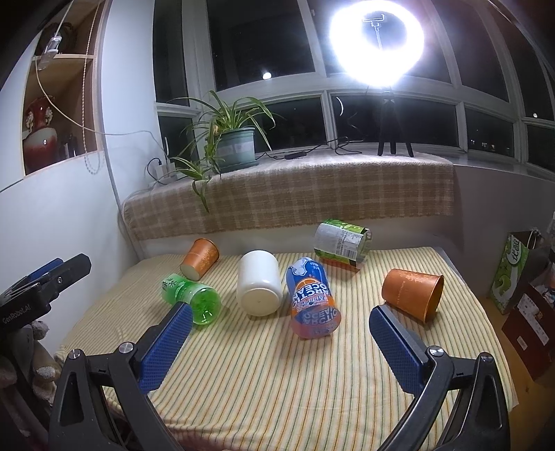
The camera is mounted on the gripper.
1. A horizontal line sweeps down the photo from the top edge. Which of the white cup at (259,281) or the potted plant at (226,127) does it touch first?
The potted plant
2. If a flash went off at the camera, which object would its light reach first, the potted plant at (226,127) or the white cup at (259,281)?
The white cup
